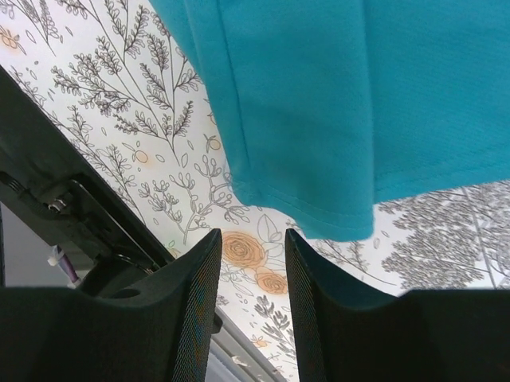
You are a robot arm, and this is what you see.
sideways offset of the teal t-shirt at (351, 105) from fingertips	41 mm right
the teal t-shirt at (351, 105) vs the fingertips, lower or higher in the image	higher
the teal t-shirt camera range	128 mm
